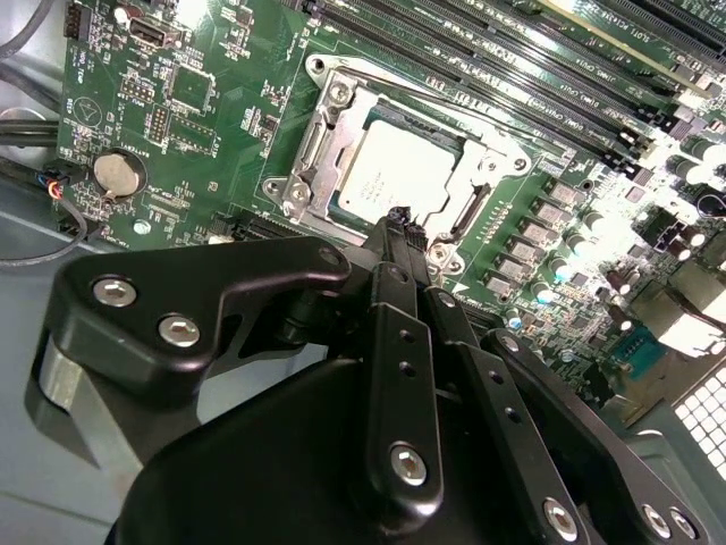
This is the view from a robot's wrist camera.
Prompt: depth from camera for the green motherboard near (183, 114)
Use millimeters. Number only.
Response: 190

Prompt: Which is further into the scene, the spot at (616, 235) or the spot at (672, 25)?
Response: spot at (616, 235)

Prompt: Compute the depth of the cpu cover near (309, 159) in camera coordinates. Use millimeters. Number only.
Response: 190

